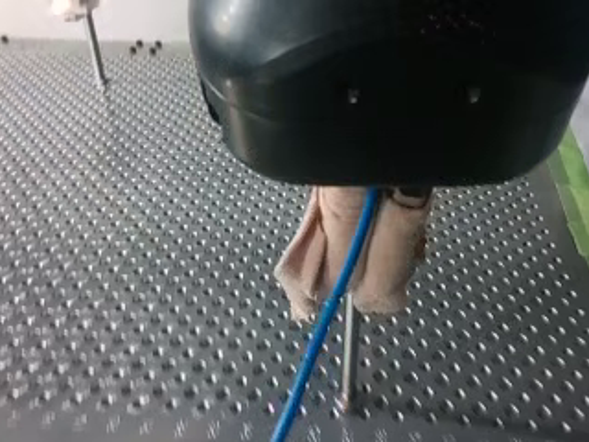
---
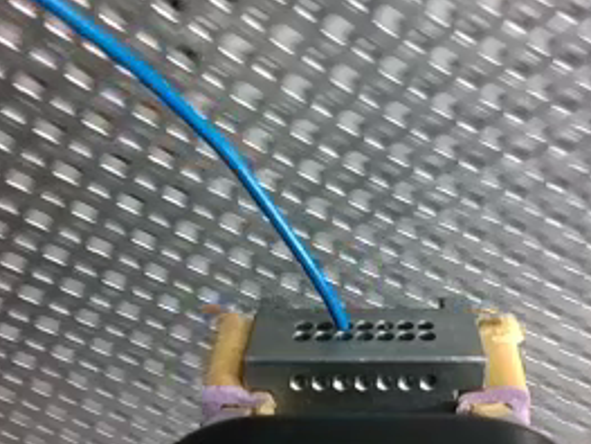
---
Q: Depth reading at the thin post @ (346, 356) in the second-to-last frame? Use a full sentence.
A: The distance between the camera and the thin post @ (346, 356) in the second-to-last frame comes out to 0.320 meters.
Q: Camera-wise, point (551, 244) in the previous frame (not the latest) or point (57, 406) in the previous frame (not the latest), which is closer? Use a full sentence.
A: The nearer to the camera, of point (551, 244) in the previous frame (not the latest) and point (57, 406) in the previous frame (not the latest), is point (57, 406) in the previous frame (not the latest).
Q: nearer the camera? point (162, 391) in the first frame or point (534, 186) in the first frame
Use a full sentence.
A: Measured from the camera, the closer of point (162, 391) in the first frame and point (534, 186) in the first frame is point (162, 391) in the first frame.
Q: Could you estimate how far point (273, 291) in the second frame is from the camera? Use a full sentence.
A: Relative to the camera, point (273, 291) in the second frame sits at a depth of 0.333 meters.
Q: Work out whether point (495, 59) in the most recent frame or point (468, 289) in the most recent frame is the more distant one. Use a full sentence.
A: Measured from the camera, the farther of point (495, 59) in the most recent frame and point (468, 289) in the most recent frame is point (468, 289) in the most recent frame.
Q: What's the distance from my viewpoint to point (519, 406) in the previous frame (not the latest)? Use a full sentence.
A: The estimated depth of point (519, 406) in the previous frame (not the latest) from the camera is 0.338 meters.
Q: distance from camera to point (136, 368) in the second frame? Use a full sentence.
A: Measured from the camera, point (136, 368) in the second frame is 0.359 meters away.
